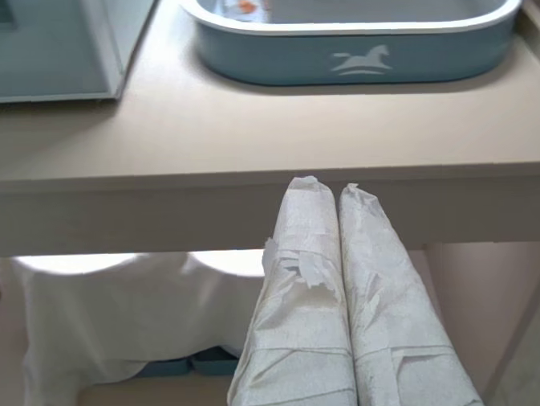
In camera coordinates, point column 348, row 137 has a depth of 44.7 centimetres.
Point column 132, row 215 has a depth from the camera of 45.6 centimetres.
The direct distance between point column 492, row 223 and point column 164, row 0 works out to 47.2 centimetres.
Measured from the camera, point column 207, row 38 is 52.0 centimetres away.
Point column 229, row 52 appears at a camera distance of 51.0 centimetres.
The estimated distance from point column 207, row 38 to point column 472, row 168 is 27.8 centimetres.
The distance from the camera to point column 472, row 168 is 41.5 centimetres.
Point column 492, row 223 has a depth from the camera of 46.2 centimetres.
